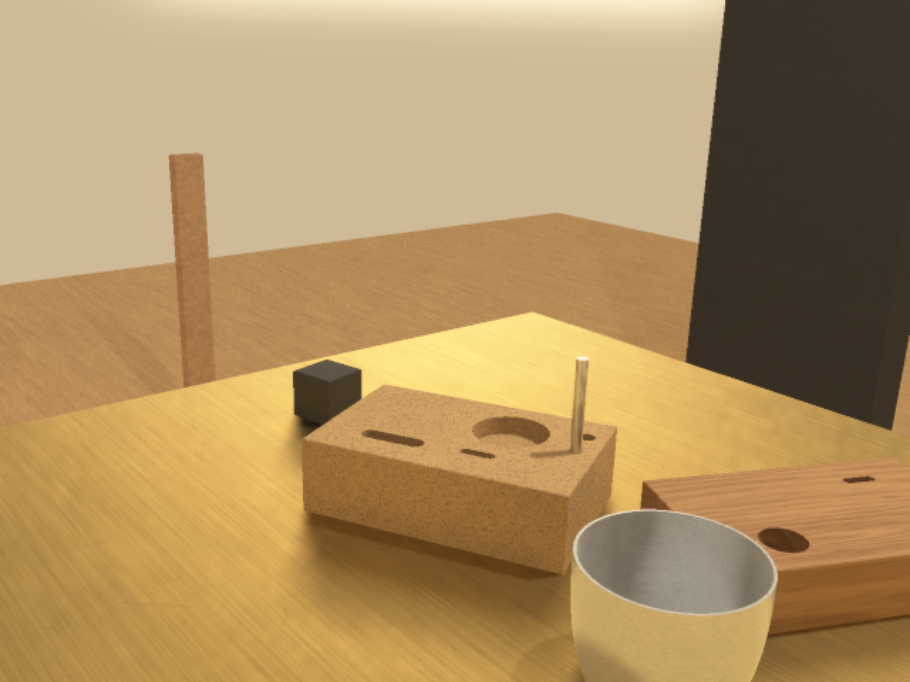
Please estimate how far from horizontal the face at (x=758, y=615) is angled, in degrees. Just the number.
89
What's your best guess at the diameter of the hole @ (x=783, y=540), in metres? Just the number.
0.021
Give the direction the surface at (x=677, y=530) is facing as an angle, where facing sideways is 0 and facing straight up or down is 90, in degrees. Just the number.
1
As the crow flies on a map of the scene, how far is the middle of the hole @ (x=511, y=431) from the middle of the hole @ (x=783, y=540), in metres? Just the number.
0.144
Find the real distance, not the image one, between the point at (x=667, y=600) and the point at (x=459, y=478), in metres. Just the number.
0.108
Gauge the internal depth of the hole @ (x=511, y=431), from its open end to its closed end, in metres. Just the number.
0.010
